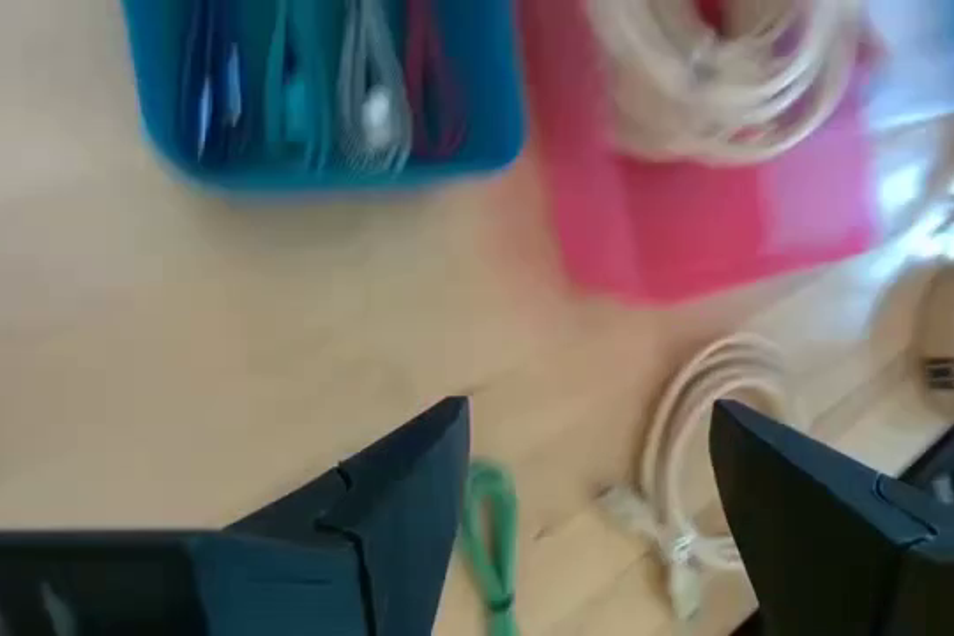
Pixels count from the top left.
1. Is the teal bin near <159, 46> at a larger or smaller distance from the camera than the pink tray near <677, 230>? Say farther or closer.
closer
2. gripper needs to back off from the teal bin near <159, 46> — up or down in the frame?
down
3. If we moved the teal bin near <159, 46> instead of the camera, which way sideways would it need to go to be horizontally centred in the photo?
right
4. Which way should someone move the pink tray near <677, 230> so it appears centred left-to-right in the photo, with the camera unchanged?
left
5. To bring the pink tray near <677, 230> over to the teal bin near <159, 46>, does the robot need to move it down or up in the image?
up
